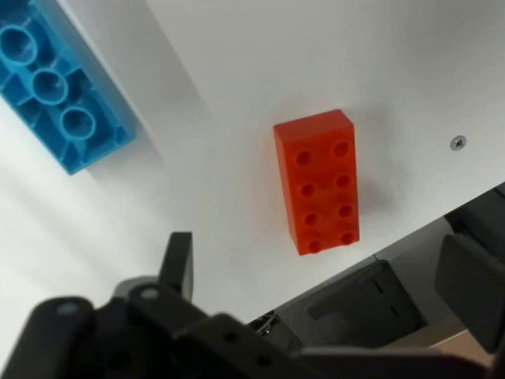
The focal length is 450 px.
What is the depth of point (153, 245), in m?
0.239
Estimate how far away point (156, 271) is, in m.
0.249
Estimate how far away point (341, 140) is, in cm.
19.4
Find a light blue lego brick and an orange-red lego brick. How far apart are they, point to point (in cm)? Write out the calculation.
Light blue lego brick: at (16, 36), depth ~ 16.4 cm
Orange-red lego brick: at (315, 138), depth ~ 19.2 cm
Gap in the image plane ~ 11.8 cm
Depth gap = 19.2 - 16.4 = 2.8 cm
Distance = sqrt(gap in the image plane**2 + depth gap**2) = sqrt(11.8**2 + 2.8**2) = 12.1 cm
